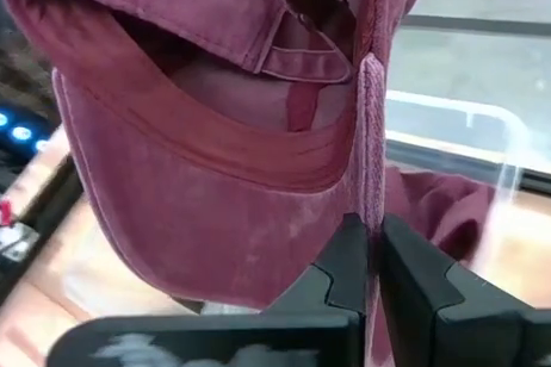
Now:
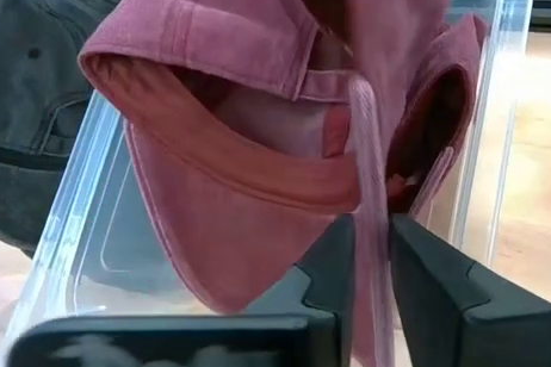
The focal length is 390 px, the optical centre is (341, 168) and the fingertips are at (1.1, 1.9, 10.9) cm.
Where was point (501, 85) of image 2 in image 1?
[497, 223]
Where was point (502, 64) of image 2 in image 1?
[498, 210]
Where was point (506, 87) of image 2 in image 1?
[500, 225]
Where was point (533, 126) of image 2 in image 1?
[520, 256]
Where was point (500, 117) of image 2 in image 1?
[496, 245]
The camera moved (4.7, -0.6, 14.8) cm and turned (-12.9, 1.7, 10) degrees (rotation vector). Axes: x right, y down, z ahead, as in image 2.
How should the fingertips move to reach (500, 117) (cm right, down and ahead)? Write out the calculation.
Same point in image 1: (496, 245)
Lens distortion: small, but there's too little parallax to triangulate reliably
Depth: about 14.4 cm
Right of the camera = (x - centre x) * depth / focal length = (500 - 341) * 14.4 / 390 = 5.9 cm
Down from the camera = (y - centre y) * depth / focal length = (117 - 168) * 14.4 / 390 = -1.9 cm
From the fingertips = (right, down, depth) - fingertips = (5.9, -1.9, 14.4) - (1.1, 1.9, 10.9) = (4.8, -3.8, 3.5) cm
Would the fingertips close on that exact spot? no
